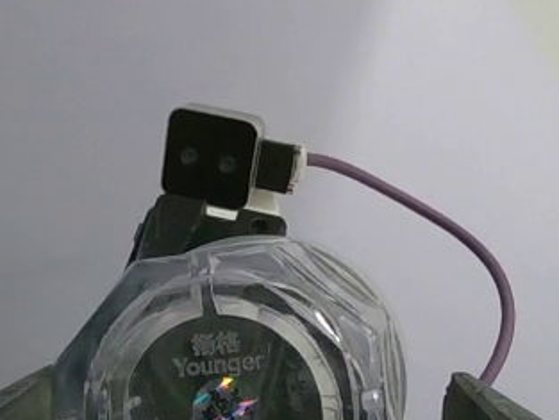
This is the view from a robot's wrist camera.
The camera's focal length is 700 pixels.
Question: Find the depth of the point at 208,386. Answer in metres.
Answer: Roughly 0.12 m.

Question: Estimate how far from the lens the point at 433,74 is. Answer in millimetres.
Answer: 785 mm, roughly.

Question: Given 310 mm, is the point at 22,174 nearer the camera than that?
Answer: No.

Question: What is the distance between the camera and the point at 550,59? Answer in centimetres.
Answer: Looks like 84 cm.

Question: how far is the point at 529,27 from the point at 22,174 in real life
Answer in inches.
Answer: Straight line: 23 in.

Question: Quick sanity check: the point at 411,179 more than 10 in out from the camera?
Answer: Yes.

